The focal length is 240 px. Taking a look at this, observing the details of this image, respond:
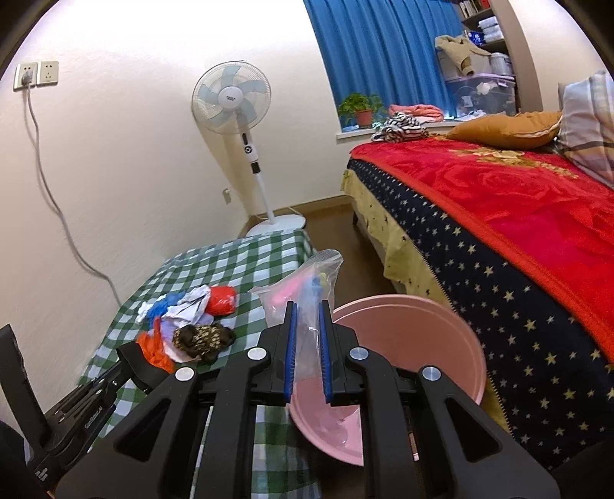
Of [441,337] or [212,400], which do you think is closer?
[212,400]

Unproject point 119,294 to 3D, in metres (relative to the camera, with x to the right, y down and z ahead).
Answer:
(-0.493, 0.110, 0.469)

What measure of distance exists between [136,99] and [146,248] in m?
0.564

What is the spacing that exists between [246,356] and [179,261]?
0.673 metres

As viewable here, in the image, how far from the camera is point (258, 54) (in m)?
1.112

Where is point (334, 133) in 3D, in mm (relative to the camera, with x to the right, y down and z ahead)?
(182, -782, 1415)

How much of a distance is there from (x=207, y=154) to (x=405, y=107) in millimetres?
1615

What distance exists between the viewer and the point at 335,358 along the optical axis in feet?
0.260

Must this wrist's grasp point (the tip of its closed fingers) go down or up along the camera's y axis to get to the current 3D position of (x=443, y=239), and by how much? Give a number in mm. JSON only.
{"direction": "up", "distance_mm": 54}

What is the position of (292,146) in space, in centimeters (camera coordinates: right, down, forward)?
(-9.4, -69.6, 143.7)

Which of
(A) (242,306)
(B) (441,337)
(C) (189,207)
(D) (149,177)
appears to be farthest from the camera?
(C) (189,207)

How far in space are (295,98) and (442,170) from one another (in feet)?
4.164

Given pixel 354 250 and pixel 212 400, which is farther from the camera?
pixel 354 250

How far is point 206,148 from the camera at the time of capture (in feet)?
3.780

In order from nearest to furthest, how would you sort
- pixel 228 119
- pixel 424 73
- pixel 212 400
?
pixel 212 400
pixel 228 119
pixel 424 73

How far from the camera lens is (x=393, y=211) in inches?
19.74

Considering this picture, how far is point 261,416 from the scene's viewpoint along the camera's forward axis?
0.666ft

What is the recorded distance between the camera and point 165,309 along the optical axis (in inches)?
14.86

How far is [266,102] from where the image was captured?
108.5cm

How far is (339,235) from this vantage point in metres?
1.305

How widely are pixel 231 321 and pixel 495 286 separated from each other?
0.377 m

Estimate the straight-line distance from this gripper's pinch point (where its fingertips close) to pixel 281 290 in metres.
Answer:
0.031

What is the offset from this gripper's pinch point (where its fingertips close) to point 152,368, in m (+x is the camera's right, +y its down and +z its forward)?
(-0.146, 0.073, 0.038)

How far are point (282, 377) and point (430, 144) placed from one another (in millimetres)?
844

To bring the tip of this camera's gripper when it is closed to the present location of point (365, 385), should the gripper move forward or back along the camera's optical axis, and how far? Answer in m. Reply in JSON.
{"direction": "back", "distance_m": 0.064}

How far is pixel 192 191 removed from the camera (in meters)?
0.963

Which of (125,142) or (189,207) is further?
(189,207)
